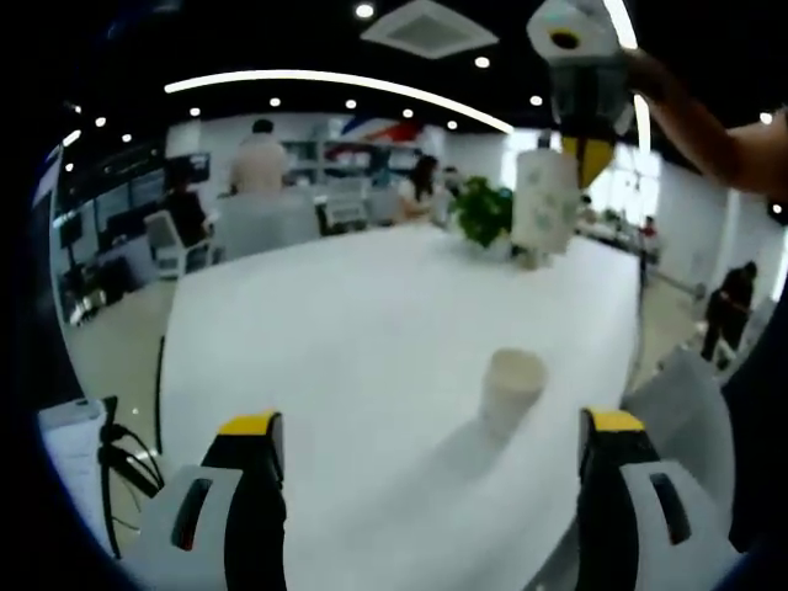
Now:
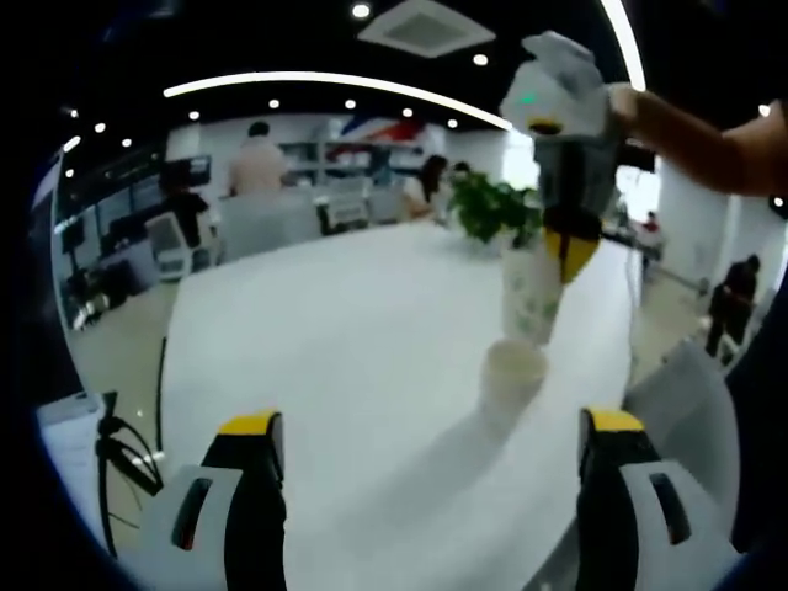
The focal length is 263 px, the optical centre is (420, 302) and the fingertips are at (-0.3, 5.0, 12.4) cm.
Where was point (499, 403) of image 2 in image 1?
[501, 410]
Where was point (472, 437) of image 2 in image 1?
[473, 443]
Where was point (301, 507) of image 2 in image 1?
[301, 508]
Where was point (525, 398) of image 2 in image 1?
[525, 405]
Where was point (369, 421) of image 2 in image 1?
[370, 425]
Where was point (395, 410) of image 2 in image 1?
[397, 415]
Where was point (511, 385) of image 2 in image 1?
[513, 393]
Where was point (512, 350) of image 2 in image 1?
[514, 357]
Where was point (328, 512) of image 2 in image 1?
[329, 514]
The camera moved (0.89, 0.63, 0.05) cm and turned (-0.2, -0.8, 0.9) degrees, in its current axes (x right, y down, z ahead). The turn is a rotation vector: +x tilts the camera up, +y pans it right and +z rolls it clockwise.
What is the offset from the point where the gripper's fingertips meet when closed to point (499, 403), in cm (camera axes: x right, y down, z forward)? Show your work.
Match in image 1: (501, 410)
Lens distortion: small
With the camera's turn undone = (501, 410) rotated by (0.2, 0.8, -0.9) degrees = (507, 408)
Disparity in x = 507 - 499 = 8 px, too small to triangulate
Depth by eye ≈ 26.0 cm
Right of the camera ≈ 8.5 cm
Down from the camera ≈ 10.9 cm
From the fingertips = (right, down, depth) - fingertips = (8.5, 10.9, 26.0) - (-0.3, 5.0, 12.4) = (8.8, 5.9, 13.6) cm
Would the fingertips close on that exact spot? no
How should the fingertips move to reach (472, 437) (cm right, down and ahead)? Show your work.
Match in image 1: (473, 443)
Lens distortion: too large to triangulate
Depth by eye ≈ 29.3 cm
Right of the camera ≈ 6.5 cm
Down from the camera ≈ 16.9 cm
From the fingertips = (right, down, depth) - fingertips = (6.5, 16.9, 29.3) - (-0.3, 5.0, 12.4) = (6.8, 11.9, 16.9) cm
Would the fingertips close on that exact spot? no
